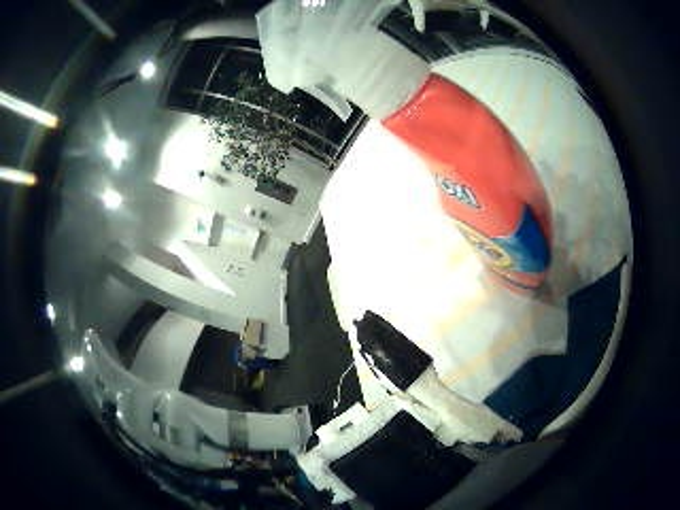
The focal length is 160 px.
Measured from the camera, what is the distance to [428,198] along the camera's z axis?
29.4 cm

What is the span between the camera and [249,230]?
10.801 feet

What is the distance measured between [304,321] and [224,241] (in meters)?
2.711

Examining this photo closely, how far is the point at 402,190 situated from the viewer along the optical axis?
369mm

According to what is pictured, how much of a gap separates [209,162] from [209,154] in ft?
0.500

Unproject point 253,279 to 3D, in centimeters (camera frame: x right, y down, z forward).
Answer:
(-205.3, 70.1, 362.0)

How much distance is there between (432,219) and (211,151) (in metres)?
3.381

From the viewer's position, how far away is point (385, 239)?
0.368m

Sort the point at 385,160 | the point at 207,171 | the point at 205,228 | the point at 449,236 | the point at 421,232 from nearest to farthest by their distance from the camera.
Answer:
the point at 449,236 < the point at 421,232 < the point at 385,160 < the point at 207,171 < the point at 205,228

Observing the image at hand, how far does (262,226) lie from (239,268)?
4.282 ft

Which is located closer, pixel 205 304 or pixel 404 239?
pixel 404 239

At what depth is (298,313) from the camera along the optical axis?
249.7 centimetres

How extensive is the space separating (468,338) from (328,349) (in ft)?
5.352

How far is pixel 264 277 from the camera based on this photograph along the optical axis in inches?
147.83

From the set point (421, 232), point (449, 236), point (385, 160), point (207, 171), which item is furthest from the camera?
point (207, 171)

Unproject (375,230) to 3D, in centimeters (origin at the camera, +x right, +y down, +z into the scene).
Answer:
(9.1, -5.1, 41.5)

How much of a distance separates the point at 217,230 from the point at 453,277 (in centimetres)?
406.4

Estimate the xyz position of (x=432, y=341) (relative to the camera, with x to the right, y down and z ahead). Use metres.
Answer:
(0.132, 0.130, 0.195)

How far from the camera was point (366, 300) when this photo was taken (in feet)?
1.156

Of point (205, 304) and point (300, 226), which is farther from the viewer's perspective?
point (300, 226)

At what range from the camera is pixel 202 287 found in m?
2.346

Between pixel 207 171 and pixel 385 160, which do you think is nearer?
pixel 385 160

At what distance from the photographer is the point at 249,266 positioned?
365.4cm
